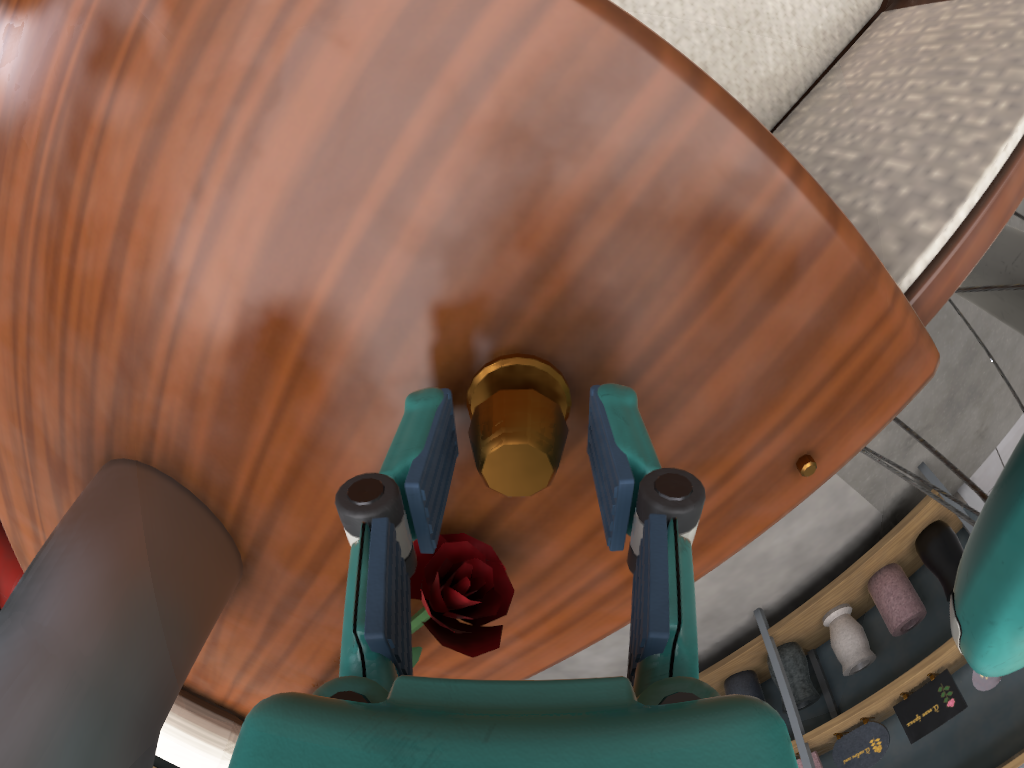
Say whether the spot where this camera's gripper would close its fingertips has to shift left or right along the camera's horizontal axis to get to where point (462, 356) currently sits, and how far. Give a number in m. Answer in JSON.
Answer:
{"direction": "left", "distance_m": 0.018}

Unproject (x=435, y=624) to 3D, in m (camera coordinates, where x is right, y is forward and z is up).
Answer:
(-0.030, 0.170, -0.093)

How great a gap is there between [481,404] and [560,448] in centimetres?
2.6

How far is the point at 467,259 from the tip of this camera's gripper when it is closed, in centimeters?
5.6

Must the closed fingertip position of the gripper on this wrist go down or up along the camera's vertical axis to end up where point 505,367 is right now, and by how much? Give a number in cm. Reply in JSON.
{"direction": "up", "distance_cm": 2.3}

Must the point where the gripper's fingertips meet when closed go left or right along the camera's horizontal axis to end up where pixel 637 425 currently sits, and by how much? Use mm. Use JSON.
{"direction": "right", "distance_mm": 30}

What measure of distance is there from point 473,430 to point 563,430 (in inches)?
1.01

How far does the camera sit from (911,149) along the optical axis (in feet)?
0.617

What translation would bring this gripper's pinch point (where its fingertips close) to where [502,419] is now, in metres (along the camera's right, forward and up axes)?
(-0.005, -0.008, 0.009)

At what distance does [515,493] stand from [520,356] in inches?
1.67

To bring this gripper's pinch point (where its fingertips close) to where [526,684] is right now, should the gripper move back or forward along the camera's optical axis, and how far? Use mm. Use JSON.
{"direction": "back", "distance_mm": 81}

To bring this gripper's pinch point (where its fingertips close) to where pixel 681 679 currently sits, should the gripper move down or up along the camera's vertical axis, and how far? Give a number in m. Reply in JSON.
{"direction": "down", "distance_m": 0.026}

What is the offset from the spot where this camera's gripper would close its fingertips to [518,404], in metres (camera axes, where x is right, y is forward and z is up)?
(-0.001, -0.004, 0.012)

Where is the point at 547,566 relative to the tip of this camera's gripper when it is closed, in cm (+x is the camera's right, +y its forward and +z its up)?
(1.3, 6.6, -6.2)

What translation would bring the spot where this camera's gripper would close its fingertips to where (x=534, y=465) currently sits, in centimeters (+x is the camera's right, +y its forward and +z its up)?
(0.3, -1.0, -0.3)

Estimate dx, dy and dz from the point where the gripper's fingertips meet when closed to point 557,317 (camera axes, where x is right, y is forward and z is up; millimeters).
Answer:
(11, 10, 38)

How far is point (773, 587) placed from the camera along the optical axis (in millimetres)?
1514

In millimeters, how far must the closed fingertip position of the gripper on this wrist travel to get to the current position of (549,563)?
90

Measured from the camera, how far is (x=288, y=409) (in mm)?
164

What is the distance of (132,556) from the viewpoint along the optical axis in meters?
0.149
